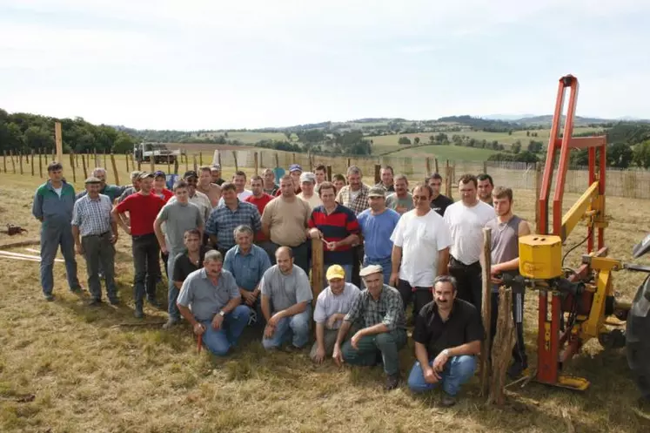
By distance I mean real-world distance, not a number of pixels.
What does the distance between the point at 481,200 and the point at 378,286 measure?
5.17 feet

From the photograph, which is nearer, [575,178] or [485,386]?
[485,386]

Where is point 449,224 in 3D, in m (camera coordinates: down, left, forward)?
(0.07, -1.17, 5.20)

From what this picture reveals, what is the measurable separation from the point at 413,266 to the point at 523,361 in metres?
1.26

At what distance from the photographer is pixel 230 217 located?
6.40 meters

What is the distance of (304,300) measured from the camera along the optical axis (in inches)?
224

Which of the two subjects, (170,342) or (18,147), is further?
(18,147)

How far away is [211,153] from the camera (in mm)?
61625

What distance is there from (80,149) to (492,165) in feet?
163

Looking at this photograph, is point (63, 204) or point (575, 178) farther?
point (575, 178)

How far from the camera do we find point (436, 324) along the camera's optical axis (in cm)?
457

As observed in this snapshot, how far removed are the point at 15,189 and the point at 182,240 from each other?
1907 cm

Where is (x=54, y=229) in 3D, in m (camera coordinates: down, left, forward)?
(0.17, 3.61, 7.39)

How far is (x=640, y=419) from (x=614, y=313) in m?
0.99

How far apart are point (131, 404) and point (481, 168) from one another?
3252 centimetres

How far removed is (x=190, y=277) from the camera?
5.72m

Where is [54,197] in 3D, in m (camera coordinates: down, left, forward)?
(-0.25, 3.60, 7.38)

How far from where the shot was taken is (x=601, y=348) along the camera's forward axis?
213 inches

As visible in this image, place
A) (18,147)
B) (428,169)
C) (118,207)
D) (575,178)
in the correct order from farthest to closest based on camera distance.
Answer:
1. (18,147)
2. (575,178)
3. (428,169)
4. (118,207)

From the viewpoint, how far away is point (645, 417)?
4156 mm

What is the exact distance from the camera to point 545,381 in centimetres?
452

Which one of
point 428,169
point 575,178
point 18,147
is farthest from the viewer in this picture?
point 18,147

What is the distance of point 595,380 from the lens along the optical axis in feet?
15.7
